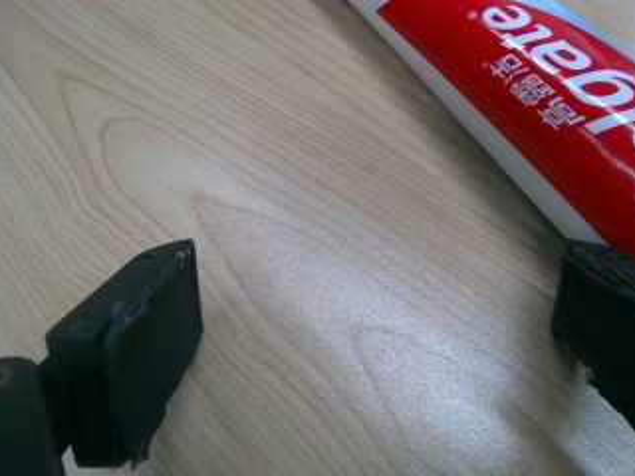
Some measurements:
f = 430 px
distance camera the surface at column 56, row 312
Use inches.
I'd say 4.2 inches.
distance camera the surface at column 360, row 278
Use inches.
I'd say 4.2 inches.
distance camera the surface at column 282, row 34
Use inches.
I'd say 6.0 inches.
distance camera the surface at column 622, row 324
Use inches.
I'd say 2.6 inches.
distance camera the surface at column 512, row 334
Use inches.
I'd say 3.9 inches.
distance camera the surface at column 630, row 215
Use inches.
I'd say 3.2 inches.
